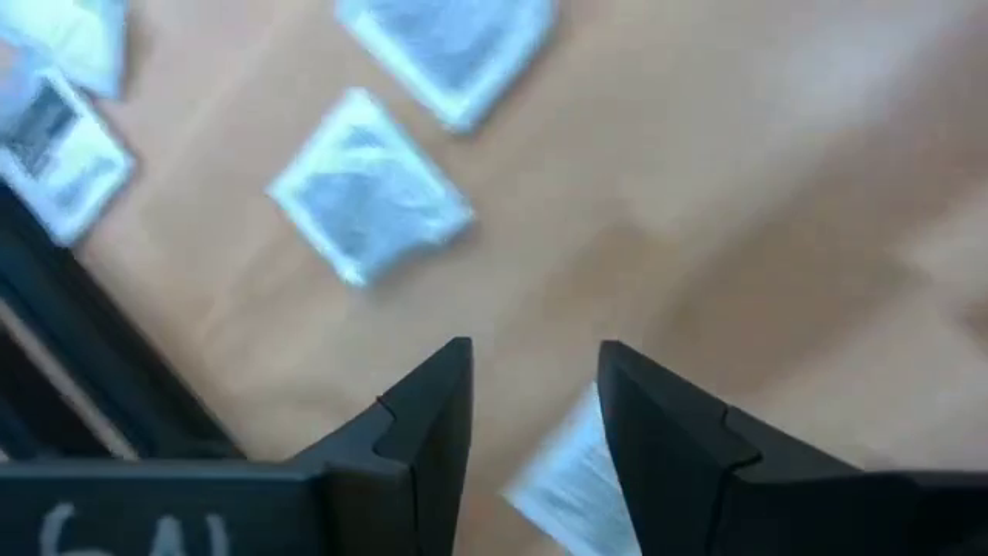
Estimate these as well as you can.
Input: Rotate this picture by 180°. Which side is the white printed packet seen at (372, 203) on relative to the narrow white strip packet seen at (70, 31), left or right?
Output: Left.
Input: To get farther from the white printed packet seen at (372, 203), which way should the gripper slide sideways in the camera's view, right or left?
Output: Right.
